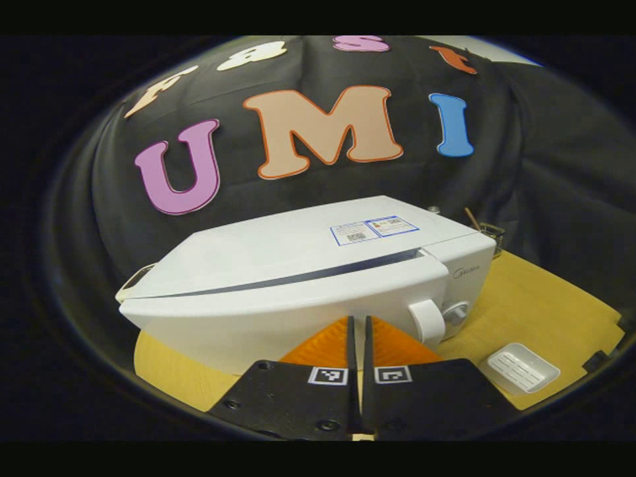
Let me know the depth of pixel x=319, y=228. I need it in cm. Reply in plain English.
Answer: The distance from the camera to pixel x=319, y=228 is 24.2 cm.
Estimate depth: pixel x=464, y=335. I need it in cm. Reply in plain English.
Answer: Looking through the camera, pixel x=464, y=335 is about 24.5 cm away.
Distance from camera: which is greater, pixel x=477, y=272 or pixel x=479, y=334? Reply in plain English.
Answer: Given pixel x=477, y=272 and pixel x=479, y=334, the farther one from the lens is pixel x=479, y=334.
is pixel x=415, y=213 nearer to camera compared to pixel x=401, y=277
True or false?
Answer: false
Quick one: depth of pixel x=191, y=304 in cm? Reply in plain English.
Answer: The distance from the camera to pixel x=191, y=304 is 14.3 cm.
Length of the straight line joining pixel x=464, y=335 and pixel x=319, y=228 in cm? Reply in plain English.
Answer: The estimated distance from pixel x=319, y=228 to pixel x=464, y=335 is 29.6 cm.
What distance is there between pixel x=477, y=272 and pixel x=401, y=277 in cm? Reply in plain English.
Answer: The direct distance between pixel x=477, y=272 and pixel x=401, y=277 works out to 10.2 cm.
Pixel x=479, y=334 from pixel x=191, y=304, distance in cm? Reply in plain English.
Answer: The 3D distance between pixel x=479, y=334 and pixel x=191, y=304 comes to 38.8 cm.
